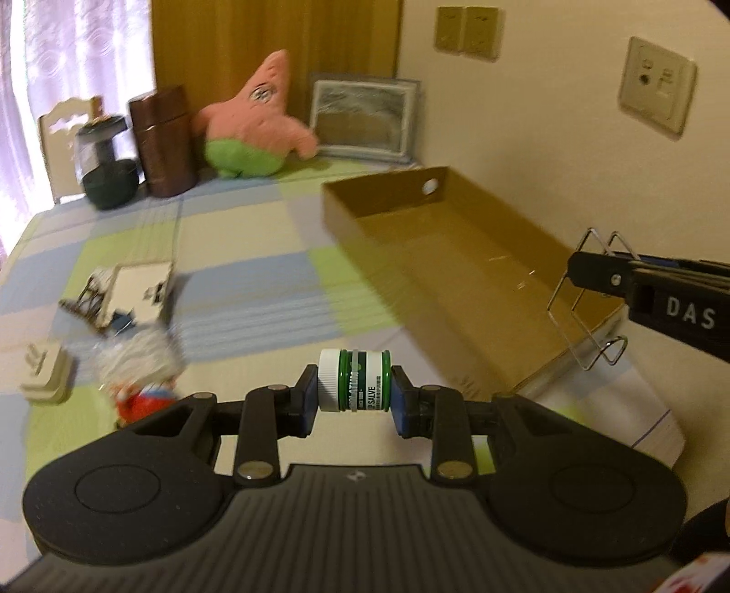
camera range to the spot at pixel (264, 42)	505 millimeters
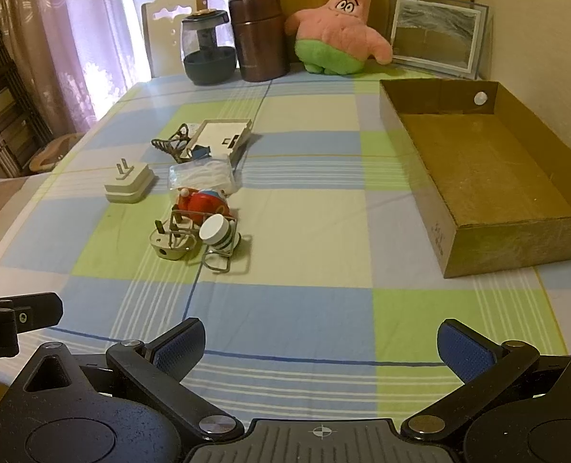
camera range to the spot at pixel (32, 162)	1761 millimeters
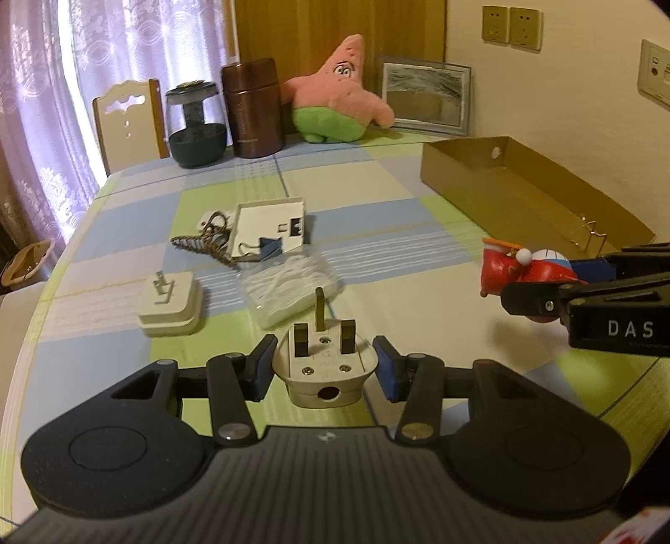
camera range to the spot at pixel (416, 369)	101 millimeters
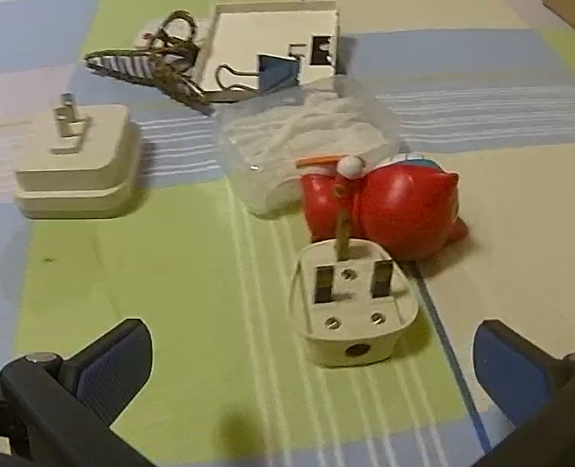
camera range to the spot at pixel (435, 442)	187 millimeters
